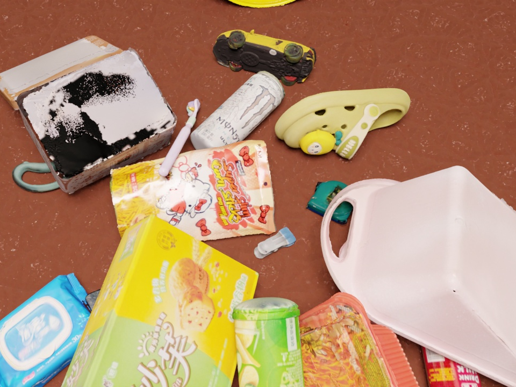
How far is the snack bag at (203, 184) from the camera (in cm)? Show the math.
Edge pixels: (111, 200), (272, 183)
Real size ≈ 21.4 cm
Size in the image = √((272 - 111)² + (200 - 183)²) = 162 px
Focal length ≈ 490 px
Depth = focal length · real size / size in the image = 490 · 21.4 / 162 = 64.7 cm
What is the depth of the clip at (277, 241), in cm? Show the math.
Edge pixels: (255, 256), (292, 233)
Real size ≈ 5.7 cm
Size in the image = √((292 - 255)² + (256 - 233)²) = 44 px
Depth = focal length · real size / size in the image = 490 · 5.7 / 44 = 63.5 cm
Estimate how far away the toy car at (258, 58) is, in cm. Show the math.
Edge pixels: (215, 42), (312, 69)
Real size ≈ 15.2 cm
Size in the image = √((312 - 215)² + (69 - 42)²) = 101 px
Depth = focal length · real size / size in the image = 490 · 15.2 / 101 = 73.7 cm
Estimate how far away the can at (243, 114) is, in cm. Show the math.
Edge pixels: (195, 149), (274, 75)
Real size ≈ 15.4 cm
Size in the image = √((274 - 195)² + (149 - 75)²) = 108 px
Depth = focal length · real size / size in the image = 490 · 15.4 / 108 = 69.9 cm
